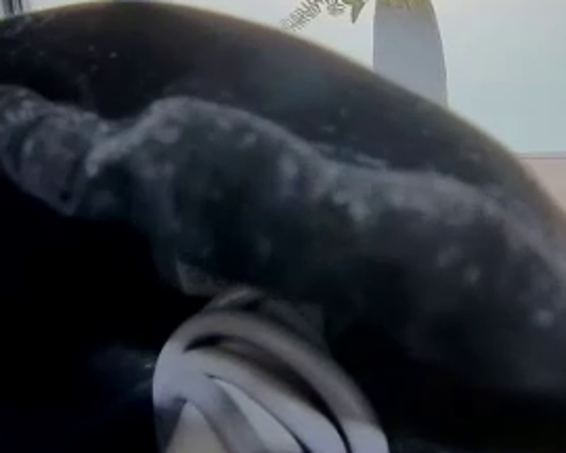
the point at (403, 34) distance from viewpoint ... 264 millimetres
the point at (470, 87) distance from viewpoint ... 659 millimetres
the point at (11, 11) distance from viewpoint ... 1090 millimetres
